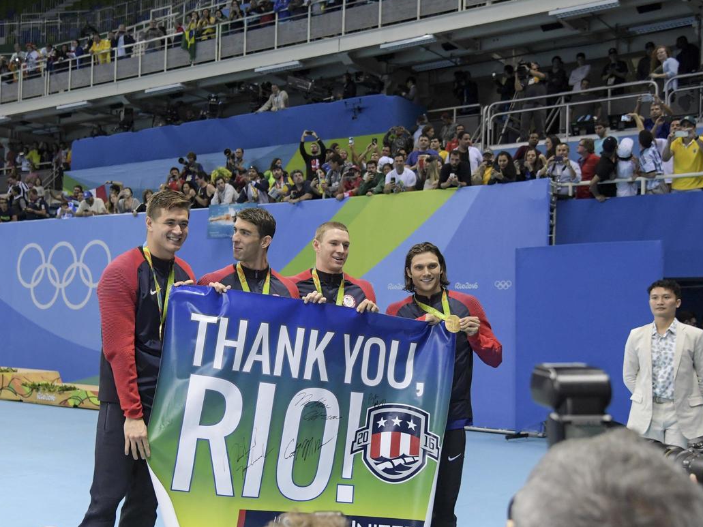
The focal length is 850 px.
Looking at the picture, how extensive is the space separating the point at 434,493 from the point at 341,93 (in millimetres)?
14593

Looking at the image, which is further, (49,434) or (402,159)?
(402,159)

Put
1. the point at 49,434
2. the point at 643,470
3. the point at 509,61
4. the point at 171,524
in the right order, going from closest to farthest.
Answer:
the point at 643,470 → the point at 171,524 → the point at 49,434 → the point at 509,61

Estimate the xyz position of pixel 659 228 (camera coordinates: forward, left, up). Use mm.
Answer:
(9746, -3455, 388)

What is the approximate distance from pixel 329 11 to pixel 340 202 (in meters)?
7.57

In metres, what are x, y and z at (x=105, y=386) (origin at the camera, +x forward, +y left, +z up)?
(3.86, 1.13, -0.56)

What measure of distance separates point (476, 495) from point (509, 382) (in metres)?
3.76

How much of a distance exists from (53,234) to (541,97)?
29.0ft

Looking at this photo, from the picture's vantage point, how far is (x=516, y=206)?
34.1 ft

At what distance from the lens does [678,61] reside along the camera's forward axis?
13969 millimetres

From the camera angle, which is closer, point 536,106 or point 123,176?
point 536,106

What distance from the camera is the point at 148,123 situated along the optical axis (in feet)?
76.4

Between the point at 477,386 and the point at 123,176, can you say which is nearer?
the point at 477,386

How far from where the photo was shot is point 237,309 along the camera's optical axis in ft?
13.1

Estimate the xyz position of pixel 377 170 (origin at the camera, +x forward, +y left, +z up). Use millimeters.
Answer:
(12386, -371, 1338)

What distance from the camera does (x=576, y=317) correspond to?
9.55 m

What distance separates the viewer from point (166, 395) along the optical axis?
12.5ft

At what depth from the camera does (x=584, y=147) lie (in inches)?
415

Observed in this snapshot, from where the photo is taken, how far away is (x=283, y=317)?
4074 millimetres

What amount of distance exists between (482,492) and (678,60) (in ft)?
32.2

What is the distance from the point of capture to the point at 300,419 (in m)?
4.03

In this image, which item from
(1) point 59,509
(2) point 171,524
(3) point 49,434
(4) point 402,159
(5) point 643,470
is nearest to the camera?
(5) point 643,470

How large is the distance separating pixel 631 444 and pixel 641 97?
1232 cm
